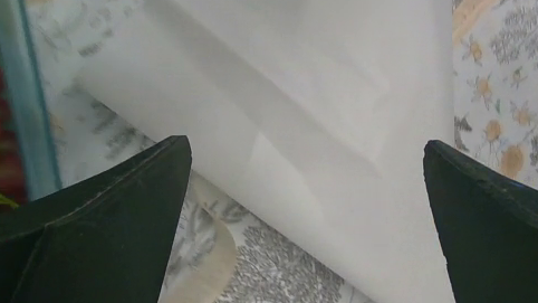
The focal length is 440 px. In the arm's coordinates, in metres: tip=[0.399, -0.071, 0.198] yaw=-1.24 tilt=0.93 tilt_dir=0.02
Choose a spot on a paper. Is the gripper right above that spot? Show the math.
Paper: pixel (289, 45)
Spot straight below the gripper: (235, 123)
Gap right in the picture ~ 0.030 m
Gap up in the picture ~ 0.046 m
Picture right, in the arm's axes = (cos(yaw), sin(yaw)) = (cos(-1.24), sin(-1.24)) = (0.325, -0.946)
Picture up, in the arm's axes = (-sin(yaw), cos(yaw)) = (0.946, 0.325)
Move = gap right * picture right + gap up * picture up = 0.030 * (0.325, -0.946) + 0.046 * (0.946, 0.325) = (0.053, -0.013) m
New position = tip + move = (0.399, -0.071) + (0.053, -0.013) = (0.452, -0.084) m
Length of the move = sqrt(0.053**2 + (-0.013)**2) = 0.055 m
Lined up (within 0.02 m)? 0.055 >= 0.02, so no
